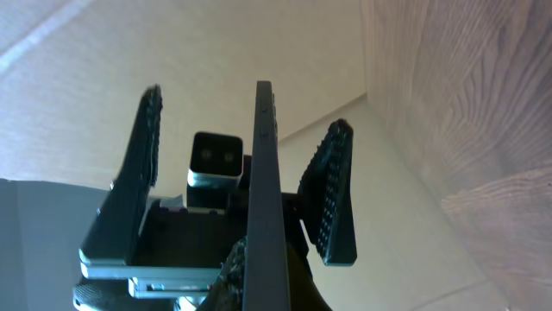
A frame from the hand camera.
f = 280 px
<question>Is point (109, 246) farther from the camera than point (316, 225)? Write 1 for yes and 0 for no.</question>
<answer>0</answer>
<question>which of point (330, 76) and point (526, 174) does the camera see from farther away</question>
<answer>point (330, 76)</answer>
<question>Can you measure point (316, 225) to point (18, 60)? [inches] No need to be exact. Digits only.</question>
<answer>17</answer>
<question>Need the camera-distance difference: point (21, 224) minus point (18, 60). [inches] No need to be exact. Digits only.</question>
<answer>58</answer>
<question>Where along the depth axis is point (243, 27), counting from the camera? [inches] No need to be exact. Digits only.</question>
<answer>18</answer>
